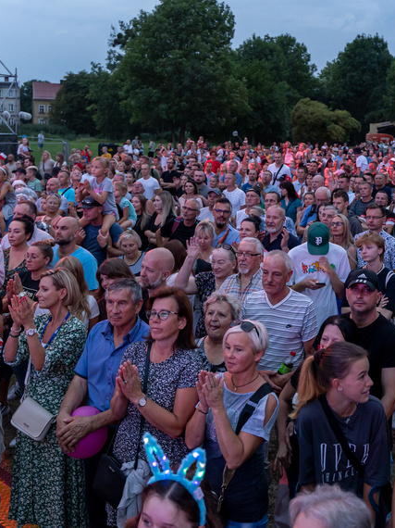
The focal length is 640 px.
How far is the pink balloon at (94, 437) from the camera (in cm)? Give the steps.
Opposite edges: (86, 405), (86, 458)
Real size ≈ 30.5 cm
Size in the image = 458 − 405 = 53 px
Distance from the camera = focal length × real size / size in the image = 640 × 30.5 / 53 = 368.3 cm
